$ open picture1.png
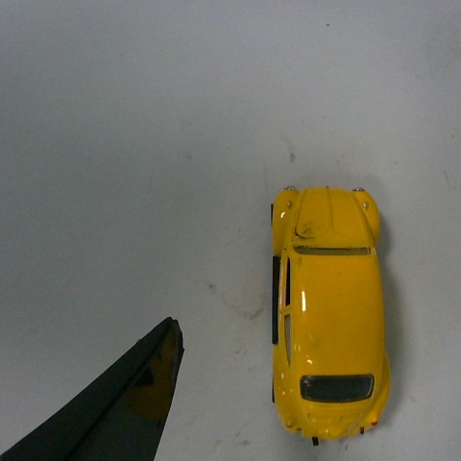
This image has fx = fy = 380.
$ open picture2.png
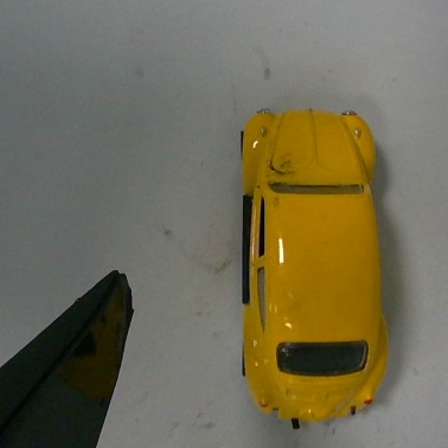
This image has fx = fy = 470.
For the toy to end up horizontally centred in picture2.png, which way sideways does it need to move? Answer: left
